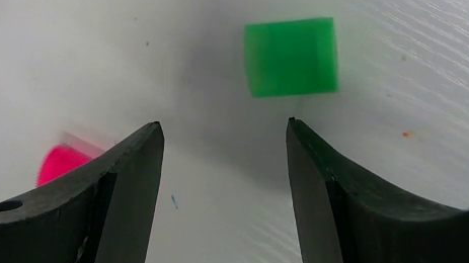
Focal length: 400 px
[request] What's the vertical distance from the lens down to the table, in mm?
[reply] 145mm
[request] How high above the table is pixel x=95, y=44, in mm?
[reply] 0mm
